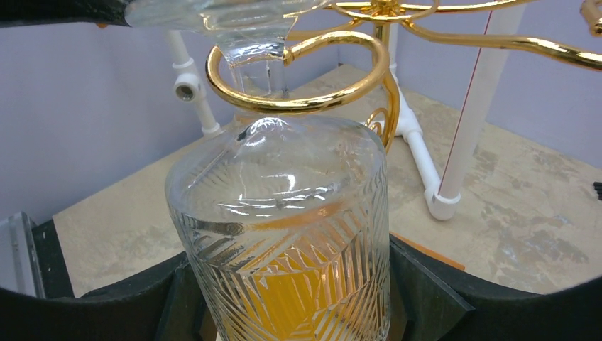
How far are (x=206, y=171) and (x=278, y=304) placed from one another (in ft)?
0.132

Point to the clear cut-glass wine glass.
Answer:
(284,234)

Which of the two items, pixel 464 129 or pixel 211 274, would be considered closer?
pixel 211 274

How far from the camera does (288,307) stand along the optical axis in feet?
0.262

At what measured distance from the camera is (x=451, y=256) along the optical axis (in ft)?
1.302

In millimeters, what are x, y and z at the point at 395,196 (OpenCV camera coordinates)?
(137, 33, 473)

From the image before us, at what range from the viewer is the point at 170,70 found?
1.816 ft

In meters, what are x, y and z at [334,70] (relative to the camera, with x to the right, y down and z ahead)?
(0.068, -0.259, 0.767)

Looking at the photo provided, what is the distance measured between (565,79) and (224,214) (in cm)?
57.5

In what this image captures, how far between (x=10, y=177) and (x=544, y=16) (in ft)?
2.752

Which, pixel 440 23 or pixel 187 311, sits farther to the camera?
pixel 440 23

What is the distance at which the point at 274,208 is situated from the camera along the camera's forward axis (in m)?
0.075

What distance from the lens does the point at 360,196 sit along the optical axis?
0.080 m

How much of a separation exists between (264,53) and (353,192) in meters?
0.042

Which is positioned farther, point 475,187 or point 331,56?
point 331,56

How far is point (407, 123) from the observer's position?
54.5 centimetres

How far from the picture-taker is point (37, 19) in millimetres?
147

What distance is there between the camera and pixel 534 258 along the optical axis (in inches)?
15.08
